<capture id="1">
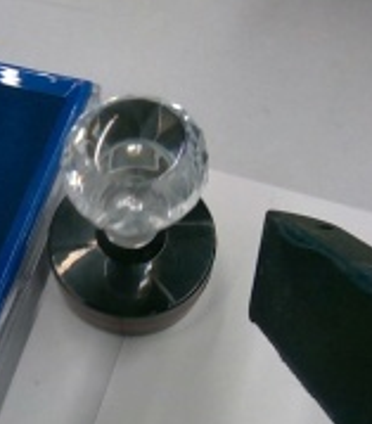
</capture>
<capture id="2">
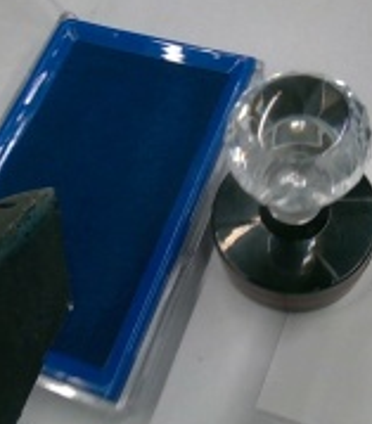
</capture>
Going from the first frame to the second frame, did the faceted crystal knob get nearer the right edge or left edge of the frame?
right edge
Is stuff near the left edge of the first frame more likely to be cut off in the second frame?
no
